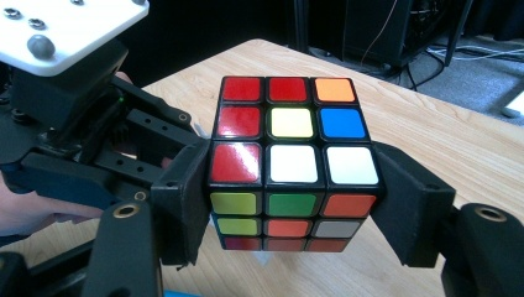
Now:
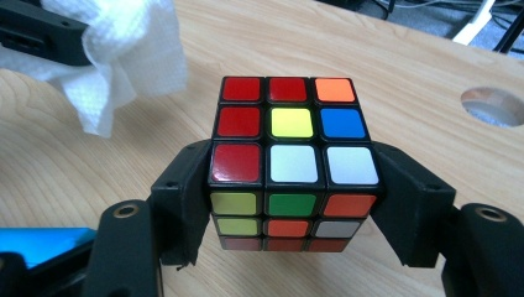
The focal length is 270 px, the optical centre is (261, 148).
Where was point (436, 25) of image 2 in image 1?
[500, 78]
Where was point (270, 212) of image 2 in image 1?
on the gripper
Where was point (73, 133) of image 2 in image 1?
hidden
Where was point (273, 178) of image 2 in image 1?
moved
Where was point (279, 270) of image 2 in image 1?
out of view
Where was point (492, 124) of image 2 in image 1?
out of view
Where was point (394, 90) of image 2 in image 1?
[458, 178]
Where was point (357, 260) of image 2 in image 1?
out of view
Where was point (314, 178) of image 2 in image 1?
moved
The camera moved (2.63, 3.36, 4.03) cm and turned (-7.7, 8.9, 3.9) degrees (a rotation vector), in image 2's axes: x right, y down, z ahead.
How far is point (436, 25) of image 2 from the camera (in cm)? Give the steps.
Match in image 1: (500, 78)
Lens distortion: small
Corrected for the turn = (500, 78) rotated by (7.7, -8.9, -3.9) degrees = (436, 34)
Shift in y = 34 - 25 = 9 px, too small to triangulate
Estimated depth ≈ 142.3 cm
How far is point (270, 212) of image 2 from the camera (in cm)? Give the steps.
Match in image 1: it moves with the camera, so can't triangulate
Estimated depth ≈ 8.2 cm
